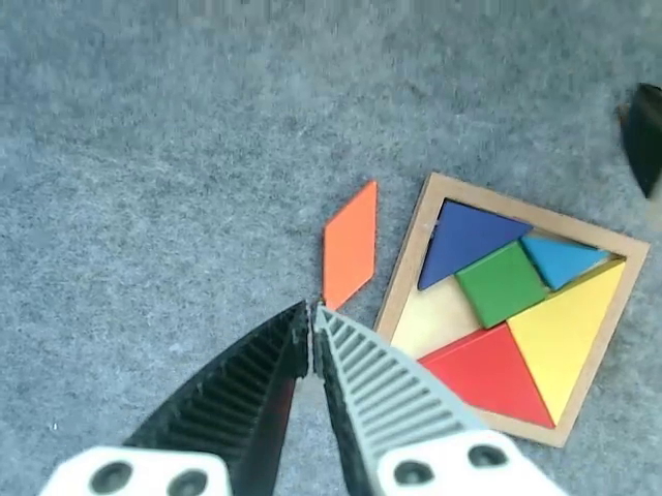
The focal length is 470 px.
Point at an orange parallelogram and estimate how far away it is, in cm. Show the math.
Position in the image: (348, 244)
Endpoints: (322, 243), (375, 245)
Size in pixels = √((375 − 322)² + (245 − 243)²) = 53 px
Physical size ≈ 2.7 cm
Distance from the camera = focal length × physical size ÷ size in pixels = 470 × 2.7 ÷ 53 = 23.9 cm
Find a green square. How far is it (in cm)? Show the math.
Position in the image: (503, 281)
Endpoints: (471, 302), (533, 267)
Size in pixels = √((533 − 471)² + (302 − 267)²) = 71 px
Physical size ≈ 3.6 cm
Distance from the camera = focal length × physical size ÷ size in pixels = 470 × 3.6 ÷ 71 = 23.8 cm
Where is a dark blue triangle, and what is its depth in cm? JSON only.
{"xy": [465, 236], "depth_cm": 23.7}
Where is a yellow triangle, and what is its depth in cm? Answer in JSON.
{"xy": [568, 332], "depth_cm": 24.6}
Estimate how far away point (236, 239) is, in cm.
24.0
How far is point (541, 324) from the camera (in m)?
0.245
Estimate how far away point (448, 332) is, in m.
0.250
